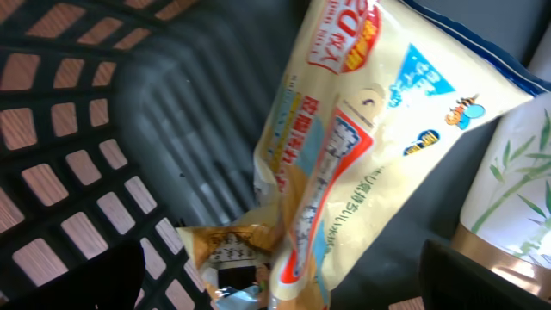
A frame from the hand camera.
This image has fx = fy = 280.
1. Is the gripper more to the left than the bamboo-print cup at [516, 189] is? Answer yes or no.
Yes.
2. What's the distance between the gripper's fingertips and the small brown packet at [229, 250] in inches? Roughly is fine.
2 inches.
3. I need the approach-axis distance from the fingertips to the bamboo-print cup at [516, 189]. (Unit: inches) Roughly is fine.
2 inches.
